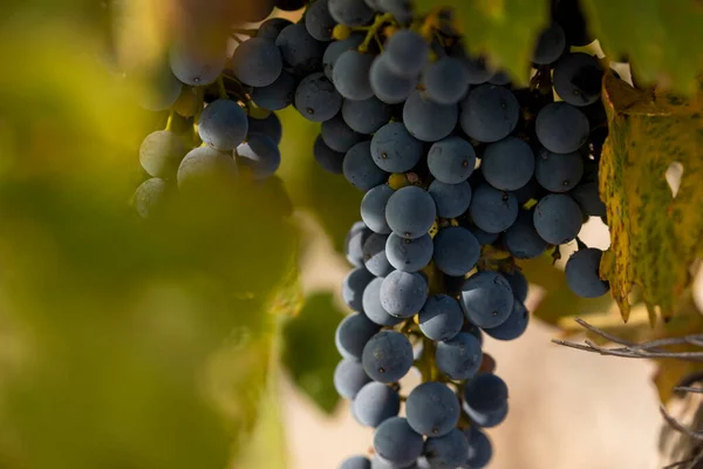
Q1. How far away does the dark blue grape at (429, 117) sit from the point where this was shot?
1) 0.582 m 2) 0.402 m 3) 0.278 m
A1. 3) 0.278 m

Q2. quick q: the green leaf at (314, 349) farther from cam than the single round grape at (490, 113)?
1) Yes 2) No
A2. 1) Yes

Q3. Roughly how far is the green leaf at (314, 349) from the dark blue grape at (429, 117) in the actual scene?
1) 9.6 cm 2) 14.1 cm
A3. 2) 14.1 cm

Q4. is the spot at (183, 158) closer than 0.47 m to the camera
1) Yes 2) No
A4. 1) Yes

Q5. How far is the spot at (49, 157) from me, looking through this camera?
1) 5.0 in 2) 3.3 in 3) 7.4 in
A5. 3) 7.4 in

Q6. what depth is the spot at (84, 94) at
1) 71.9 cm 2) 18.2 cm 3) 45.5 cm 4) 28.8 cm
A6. 2) 18.2 cm

